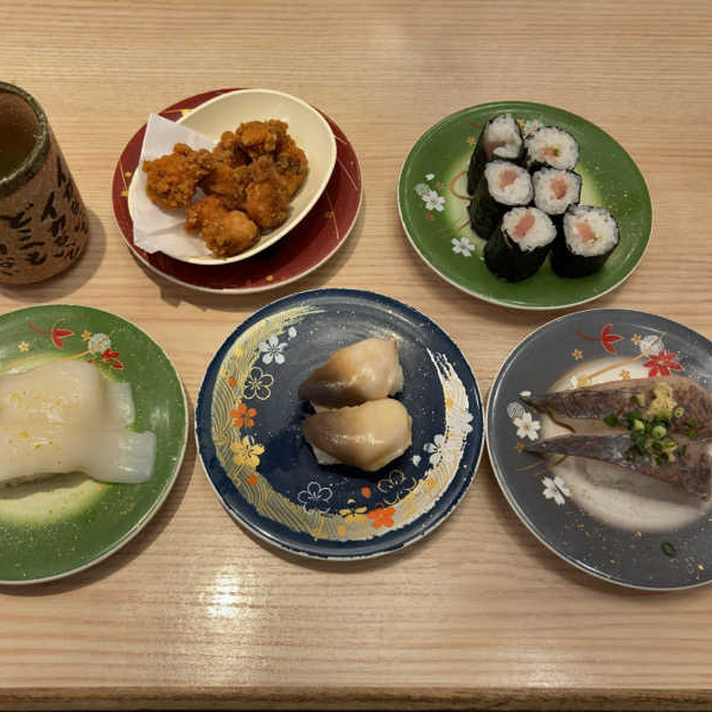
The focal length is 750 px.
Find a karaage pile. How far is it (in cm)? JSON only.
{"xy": [231, 184], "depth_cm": 42.3}
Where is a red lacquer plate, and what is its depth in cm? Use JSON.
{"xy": [272, 259], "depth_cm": 42.6}
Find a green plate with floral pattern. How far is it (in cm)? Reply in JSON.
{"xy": [46, 504], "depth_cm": 35.4}
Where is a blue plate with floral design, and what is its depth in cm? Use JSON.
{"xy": [620, 496], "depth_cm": 37.1}
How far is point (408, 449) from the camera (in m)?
0.374
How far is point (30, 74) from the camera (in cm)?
51.0
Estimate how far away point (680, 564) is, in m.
0.353
